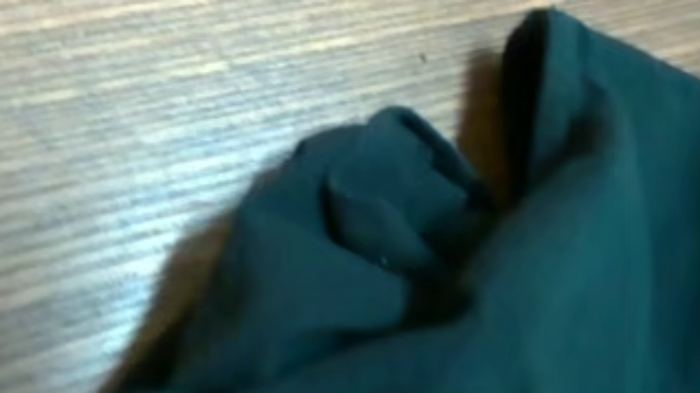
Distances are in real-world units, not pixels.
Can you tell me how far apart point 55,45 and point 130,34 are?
0.65 inches

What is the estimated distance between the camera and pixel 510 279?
0.404 feet

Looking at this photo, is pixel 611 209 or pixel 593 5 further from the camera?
pixel 593 5

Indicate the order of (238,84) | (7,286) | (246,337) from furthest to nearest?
(238,84) → (7,286) → (246,337)

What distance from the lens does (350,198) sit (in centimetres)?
13.8

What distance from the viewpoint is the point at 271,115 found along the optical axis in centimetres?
16.5

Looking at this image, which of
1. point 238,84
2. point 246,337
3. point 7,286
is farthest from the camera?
point 238,84

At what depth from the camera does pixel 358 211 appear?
0.14m

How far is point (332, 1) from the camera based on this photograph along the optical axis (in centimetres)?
18.1

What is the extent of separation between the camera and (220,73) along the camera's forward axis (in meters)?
0.16

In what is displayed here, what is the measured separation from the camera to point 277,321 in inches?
4.47

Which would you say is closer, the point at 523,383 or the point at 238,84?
the point at 523,383

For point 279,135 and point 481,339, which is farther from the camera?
point 279,135

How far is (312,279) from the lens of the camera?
121mm

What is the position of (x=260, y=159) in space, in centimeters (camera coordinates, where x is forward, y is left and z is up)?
(16.1, 2.1, 0.9)

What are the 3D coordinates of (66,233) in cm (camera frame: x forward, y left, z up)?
(14.2, 5.7, -0.8)

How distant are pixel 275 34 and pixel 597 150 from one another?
3.11 inches

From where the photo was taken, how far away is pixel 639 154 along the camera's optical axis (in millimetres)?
169

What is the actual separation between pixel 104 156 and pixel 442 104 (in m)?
0.09

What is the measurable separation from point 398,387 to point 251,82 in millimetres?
86

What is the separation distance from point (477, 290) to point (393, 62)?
8.1 cm

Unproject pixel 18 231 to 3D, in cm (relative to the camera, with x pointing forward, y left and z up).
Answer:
(13.9, 6.6, -0.7)
